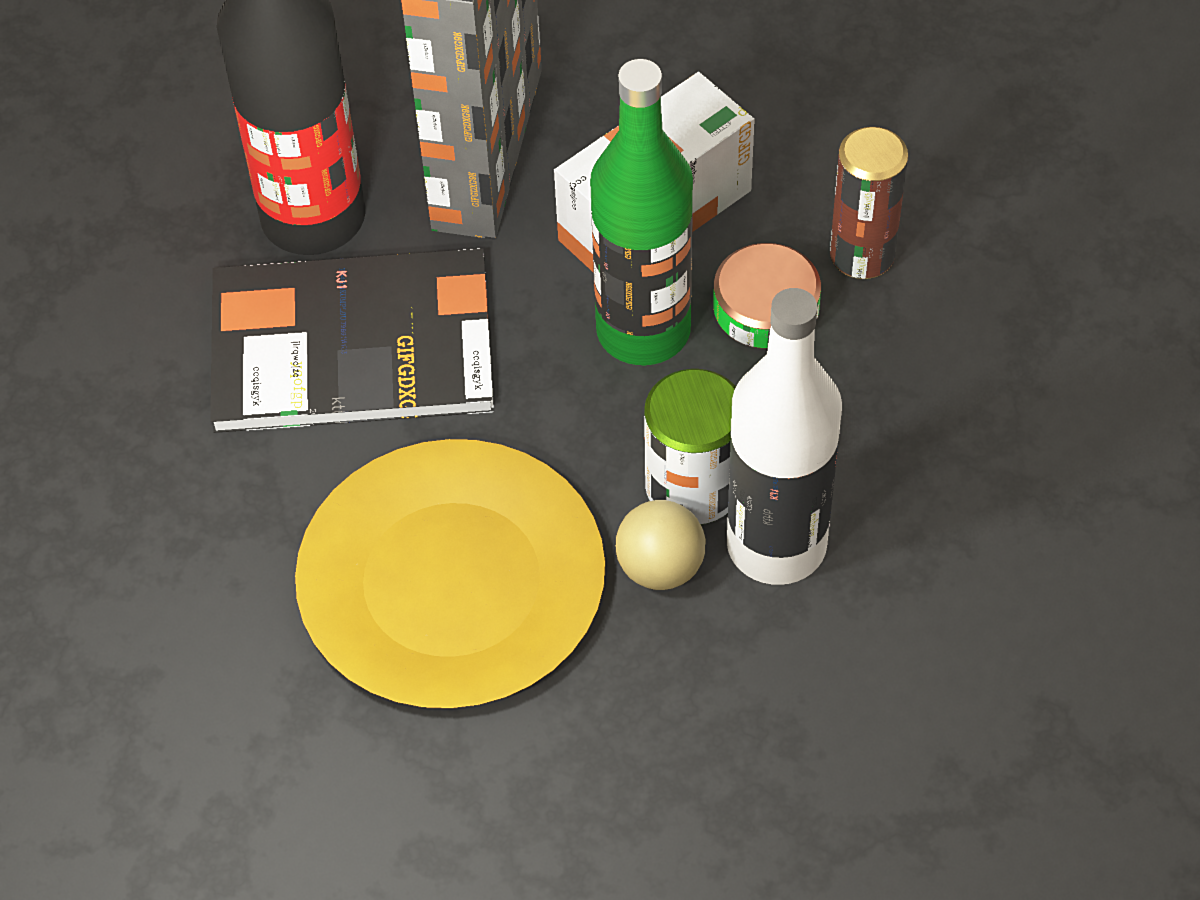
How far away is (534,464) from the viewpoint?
188.1cm

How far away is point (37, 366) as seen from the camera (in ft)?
6.441

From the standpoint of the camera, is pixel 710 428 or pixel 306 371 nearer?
pixel 710 428

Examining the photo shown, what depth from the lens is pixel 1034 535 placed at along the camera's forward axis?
6.094 feet

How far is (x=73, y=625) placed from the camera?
1.834 metres

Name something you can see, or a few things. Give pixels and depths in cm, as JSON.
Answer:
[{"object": "bottle", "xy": [642, 229], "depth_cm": 180.3}]

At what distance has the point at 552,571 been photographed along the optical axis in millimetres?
1842

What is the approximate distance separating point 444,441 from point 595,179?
242mm

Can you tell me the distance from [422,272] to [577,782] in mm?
462

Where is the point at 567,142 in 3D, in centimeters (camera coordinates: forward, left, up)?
(207.6, 2.7, 26.0)

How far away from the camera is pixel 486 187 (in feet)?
6.445

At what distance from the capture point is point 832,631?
1817 millimetres

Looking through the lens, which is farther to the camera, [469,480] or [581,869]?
[469,480]

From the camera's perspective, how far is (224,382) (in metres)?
1.931

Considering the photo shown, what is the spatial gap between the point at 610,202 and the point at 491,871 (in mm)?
489

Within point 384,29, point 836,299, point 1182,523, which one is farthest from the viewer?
point 384,29

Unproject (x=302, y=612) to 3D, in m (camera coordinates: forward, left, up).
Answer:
(1.815, 0.220, -0.120)

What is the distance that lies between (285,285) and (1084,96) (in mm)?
695
